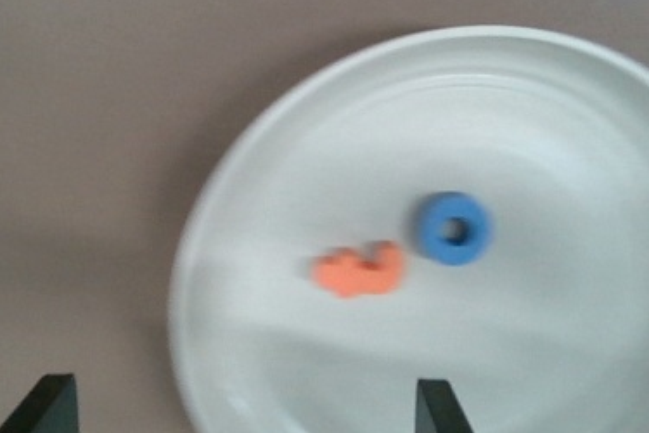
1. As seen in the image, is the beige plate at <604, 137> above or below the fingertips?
above
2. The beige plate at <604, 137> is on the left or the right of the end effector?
right
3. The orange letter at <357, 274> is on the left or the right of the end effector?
right
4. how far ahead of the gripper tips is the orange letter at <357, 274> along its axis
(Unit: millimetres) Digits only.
74
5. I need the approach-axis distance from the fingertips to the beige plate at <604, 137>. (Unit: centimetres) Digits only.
6.8
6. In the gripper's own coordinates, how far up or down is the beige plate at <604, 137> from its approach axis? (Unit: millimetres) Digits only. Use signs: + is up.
59
